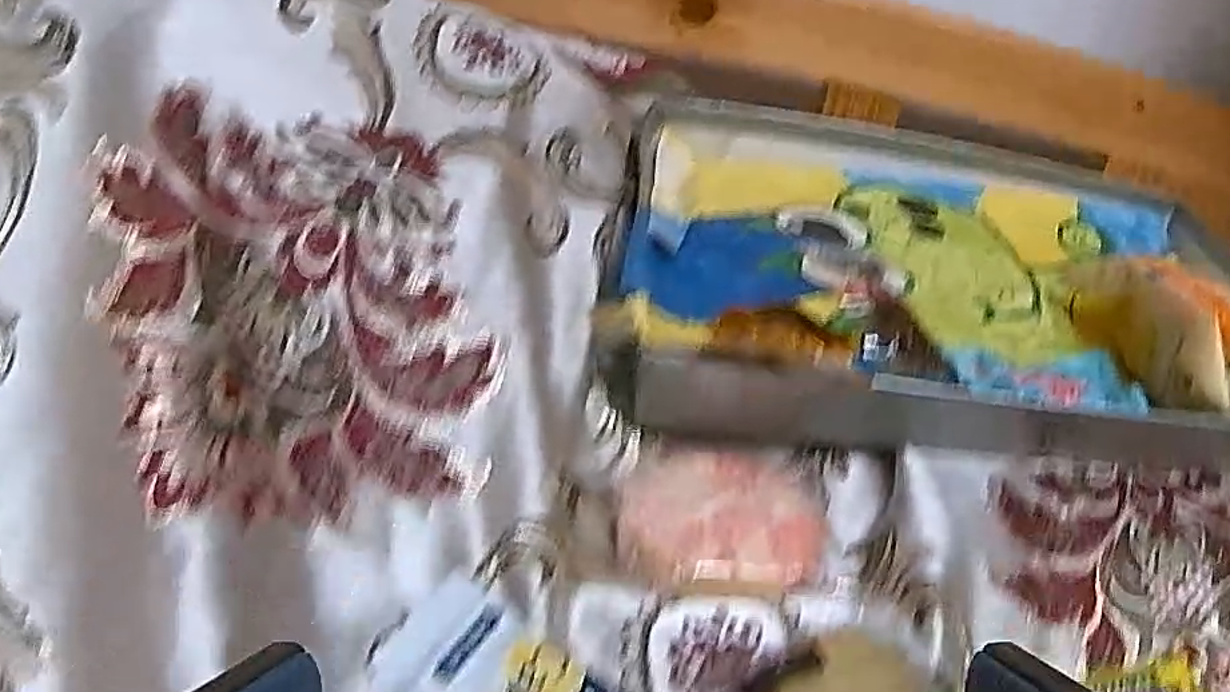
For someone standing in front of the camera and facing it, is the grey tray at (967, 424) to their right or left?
left
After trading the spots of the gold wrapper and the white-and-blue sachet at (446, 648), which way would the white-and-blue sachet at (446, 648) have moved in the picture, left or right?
right
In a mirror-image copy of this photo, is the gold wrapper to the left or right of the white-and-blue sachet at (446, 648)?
left
